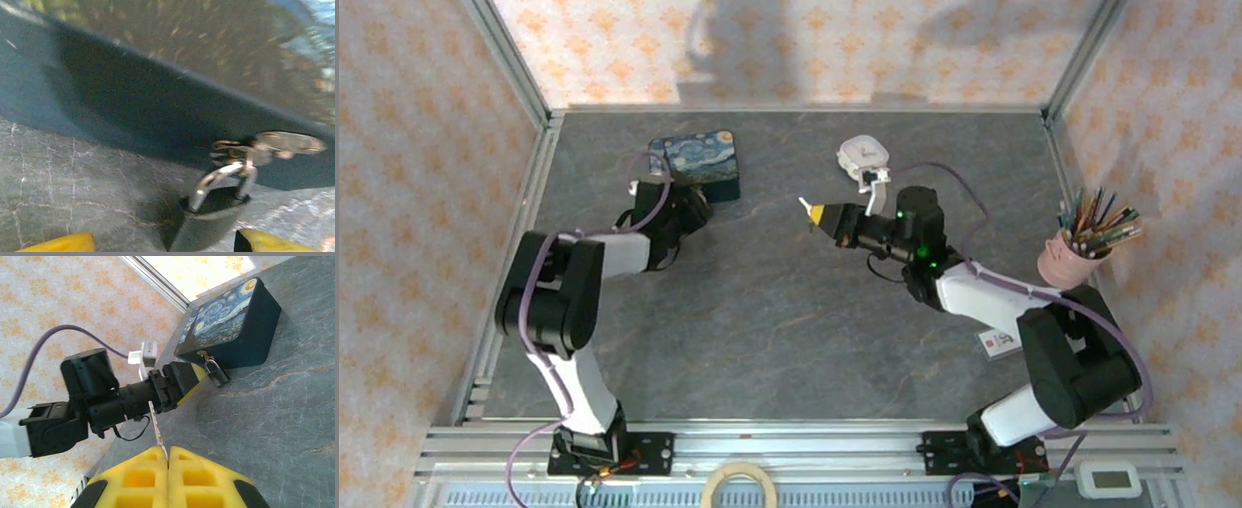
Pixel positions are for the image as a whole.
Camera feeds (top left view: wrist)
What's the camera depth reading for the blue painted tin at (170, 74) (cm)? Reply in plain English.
It's roughly 5.7 cm from the lens.

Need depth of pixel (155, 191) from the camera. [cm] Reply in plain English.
12.7 cm, roughly.

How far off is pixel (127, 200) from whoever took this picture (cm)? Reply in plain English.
That's 12.0 cm.

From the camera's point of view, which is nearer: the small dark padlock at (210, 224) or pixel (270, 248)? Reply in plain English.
Pixel (270, 248), it seems.

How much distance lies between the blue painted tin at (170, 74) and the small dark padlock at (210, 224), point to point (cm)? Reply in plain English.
6.9 cm or so.

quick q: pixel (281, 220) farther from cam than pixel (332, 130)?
yes

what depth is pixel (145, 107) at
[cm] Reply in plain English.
I'd estimate 7.5 cm.

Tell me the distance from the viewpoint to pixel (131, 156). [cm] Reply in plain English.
About 12.6 cm from the camera.

